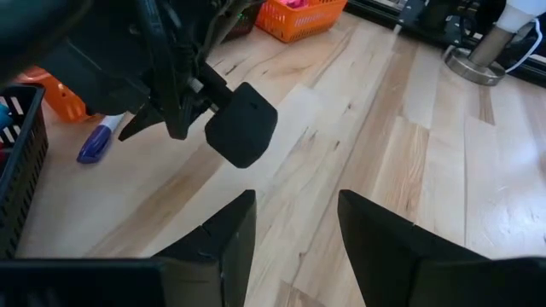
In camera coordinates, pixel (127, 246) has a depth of 18.7 centimeters.
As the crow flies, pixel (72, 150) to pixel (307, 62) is 30.8 centimeters.
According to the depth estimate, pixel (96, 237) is 18.7 centimeters from the camera.
